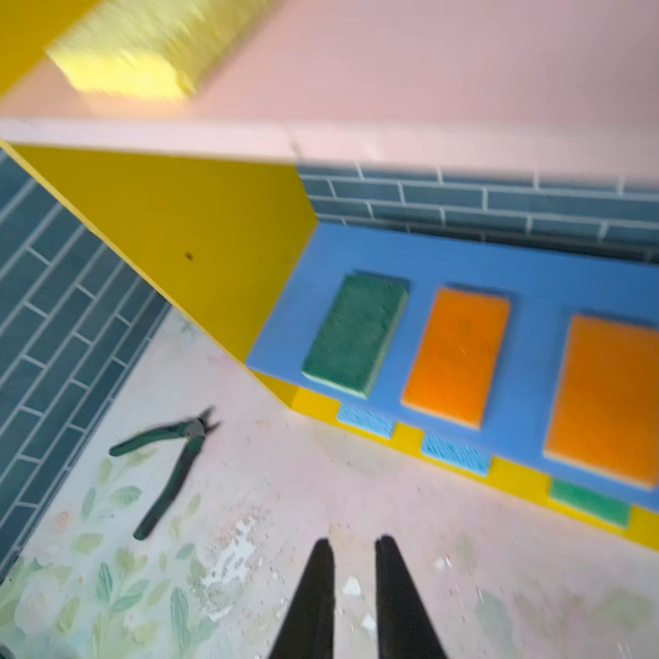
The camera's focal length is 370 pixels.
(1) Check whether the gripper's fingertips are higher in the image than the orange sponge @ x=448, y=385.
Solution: no
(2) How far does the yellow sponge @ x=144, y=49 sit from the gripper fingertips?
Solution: about 6.7 inches
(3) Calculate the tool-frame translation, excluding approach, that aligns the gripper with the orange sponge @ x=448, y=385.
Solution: 3.5 inches right, 3.4 inches down
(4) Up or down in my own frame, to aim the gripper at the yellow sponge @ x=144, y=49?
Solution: up
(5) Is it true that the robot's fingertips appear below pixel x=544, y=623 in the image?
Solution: no
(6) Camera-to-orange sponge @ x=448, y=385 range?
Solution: about 12.6 inches
